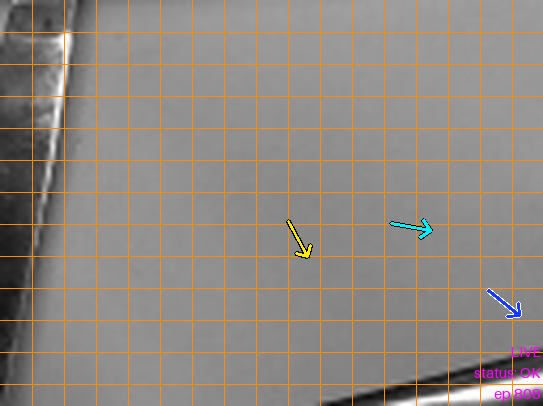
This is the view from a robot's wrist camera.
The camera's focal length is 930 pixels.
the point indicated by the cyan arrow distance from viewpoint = 0.160 meters
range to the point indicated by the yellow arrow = 0.156 meters
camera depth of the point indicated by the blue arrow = 0.151 meters
